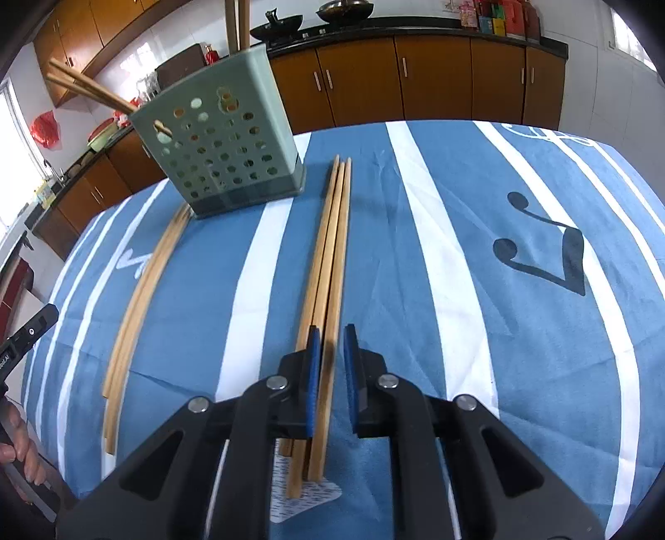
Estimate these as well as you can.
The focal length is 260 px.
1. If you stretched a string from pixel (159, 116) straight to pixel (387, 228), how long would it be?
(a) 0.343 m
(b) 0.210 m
(b)
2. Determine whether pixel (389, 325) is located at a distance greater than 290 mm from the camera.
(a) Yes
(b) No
(b)
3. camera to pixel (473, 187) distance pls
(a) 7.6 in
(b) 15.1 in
(a)
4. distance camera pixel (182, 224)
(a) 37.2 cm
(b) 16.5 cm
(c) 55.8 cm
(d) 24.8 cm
(d)
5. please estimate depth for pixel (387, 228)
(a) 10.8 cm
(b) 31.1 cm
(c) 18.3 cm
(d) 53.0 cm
(c)
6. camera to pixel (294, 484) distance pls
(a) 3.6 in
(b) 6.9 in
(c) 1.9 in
(a)
